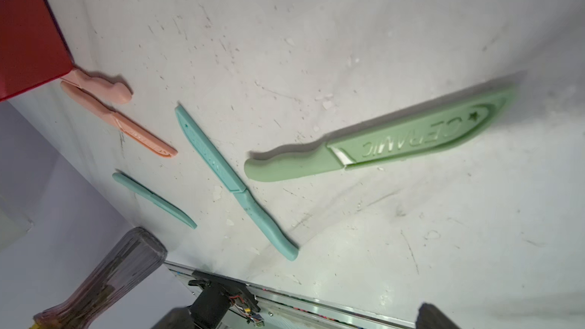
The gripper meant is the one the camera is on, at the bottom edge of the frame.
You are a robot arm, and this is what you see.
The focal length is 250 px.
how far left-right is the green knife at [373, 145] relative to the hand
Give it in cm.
3.9 cm right
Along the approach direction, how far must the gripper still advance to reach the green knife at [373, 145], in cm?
About 6.8 cm
